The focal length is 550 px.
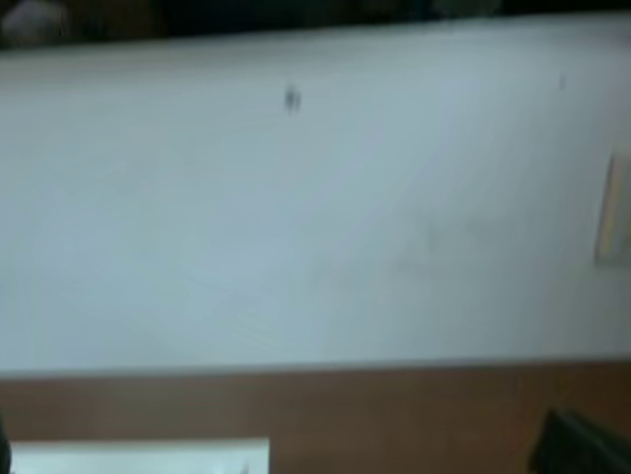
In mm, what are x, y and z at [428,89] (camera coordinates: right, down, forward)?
(115, -152, 577)

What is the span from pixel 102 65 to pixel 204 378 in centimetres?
39.3

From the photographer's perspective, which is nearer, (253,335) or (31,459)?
(31,459)

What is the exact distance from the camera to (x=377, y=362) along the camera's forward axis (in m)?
0.694

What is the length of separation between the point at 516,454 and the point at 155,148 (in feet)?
1.607

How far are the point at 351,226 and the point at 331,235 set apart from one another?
0.025 meters

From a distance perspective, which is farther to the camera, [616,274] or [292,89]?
[616,274]

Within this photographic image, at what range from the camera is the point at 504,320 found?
67.7 cm

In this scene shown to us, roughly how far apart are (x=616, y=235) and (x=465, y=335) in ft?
0.662

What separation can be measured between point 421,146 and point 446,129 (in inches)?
1.22

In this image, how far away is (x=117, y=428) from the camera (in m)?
0.640

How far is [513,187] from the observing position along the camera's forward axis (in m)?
0.618

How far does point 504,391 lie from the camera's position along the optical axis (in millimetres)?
661

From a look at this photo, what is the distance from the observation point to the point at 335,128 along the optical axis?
58.6cm

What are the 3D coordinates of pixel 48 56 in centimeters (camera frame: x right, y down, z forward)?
(-28.0, -18.8, 55.1)

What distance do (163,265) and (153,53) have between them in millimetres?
236

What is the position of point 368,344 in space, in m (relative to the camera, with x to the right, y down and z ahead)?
(0.064, 0.130, 0.682)

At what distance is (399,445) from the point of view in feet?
1.941

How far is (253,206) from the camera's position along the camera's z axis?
24.07 inches

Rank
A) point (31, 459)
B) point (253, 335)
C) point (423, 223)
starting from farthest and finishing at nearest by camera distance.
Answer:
point (253, 335) → point (423, 223) → point (31, 459)

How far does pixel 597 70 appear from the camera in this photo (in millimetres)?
578

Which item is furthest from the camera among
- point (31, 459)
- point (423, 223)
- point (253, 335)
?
point (253, 335)
